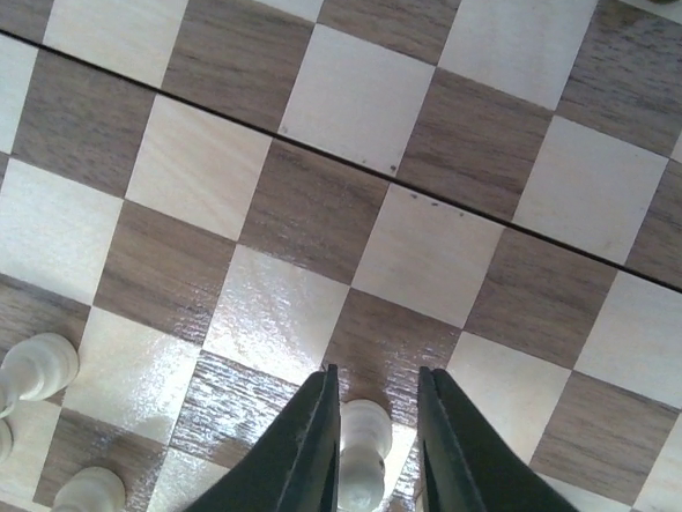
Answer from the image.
1. gripper has to go left to reach the pawn located at <96, 489>?
yes
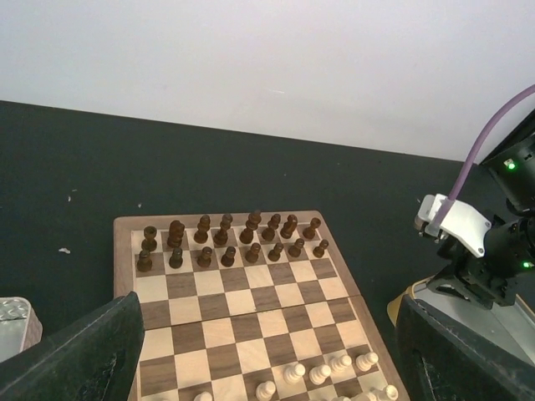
2. gripper has to go left to reach the pale pawn located at <294, 372>?
no
